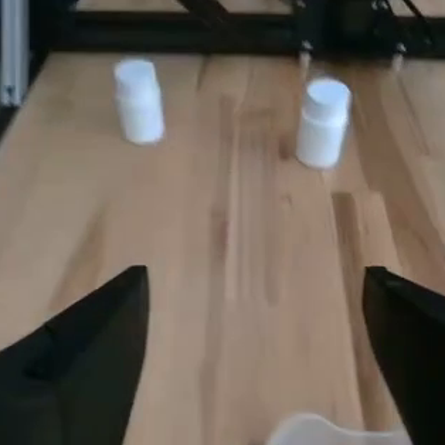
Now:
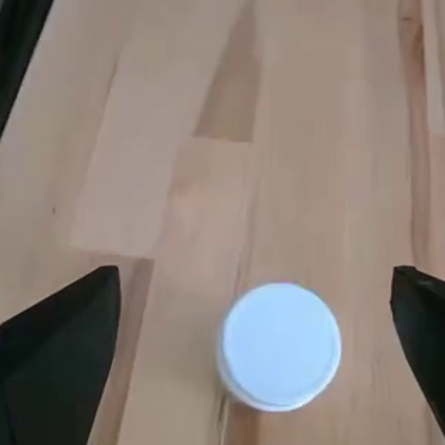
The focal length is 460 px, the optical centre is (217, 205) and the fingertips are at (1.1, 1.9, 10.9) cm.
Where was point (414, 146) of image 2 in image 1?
[211, 309]
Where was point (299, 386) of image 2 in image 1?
out of view
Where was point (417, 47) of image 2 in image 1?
[221, 234]
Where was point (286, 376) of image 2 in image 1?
out of view
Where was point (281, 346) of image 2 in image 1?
out of view
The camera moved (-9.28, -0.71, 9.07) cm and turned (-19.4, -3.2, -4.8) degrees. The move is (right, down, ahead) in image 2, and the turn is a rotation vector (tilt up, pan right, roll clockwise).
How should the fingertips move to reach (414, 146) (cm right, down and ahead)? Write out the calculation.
Same point in image 1: (211, 309)
Lens distortion: small
With the camera's turn undone = (211, 309) rotated by (19.4, 3.2, 4.8) degrees = (235, 152)
Disparity in x = 235 - 414 = -179 px
Pixels from centre = 235 - 217 = 18 px
Depth = (focal length * move right - pixels from centre * move ahead) / disparity = (460 * (-9.28) - 18 * 9.07) / (-179) = (-4268.8 - 163.26) / (-179) = -4432.06 / (-179) = 24.8 cm
Right of the camera = (x - centre x) * depth / focal length = (414 - 217) * 24.8 / 460 = 10.6 cm
Down from the camera = (y - centre y) * depth / focal length = (146 - 205) * 24.8 / 460 = -3.2 cm
Offset = (right, down, depth) - fingertips = (10.6, -3.2, 24.8) - (1.1, 1.9, 10.9) = (9.5, -5.1, 13.9) cm
Between the fingers? no
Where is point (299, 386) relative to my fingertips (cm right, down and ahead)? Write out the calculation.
Same point in image 1: out of view, so can't triangulate
Estimated depth ≈ 13.4 cm
Right of the camera = (x - centre x) * depth / focal length = (299 - 217) * 13.4 / 460 = 2.4 cm
Down from the camera = (y - centre y) * depth / focal length = (386 - 205) * 13.4 / 460 = 5.3 cm
Offset = (right, down, depth) - fingertips = (2.4, 5.3, 13.4) - (1.1, 1.9, 10.9) = (1.3, 3.4, 2.5) cm
Between the fingers? no
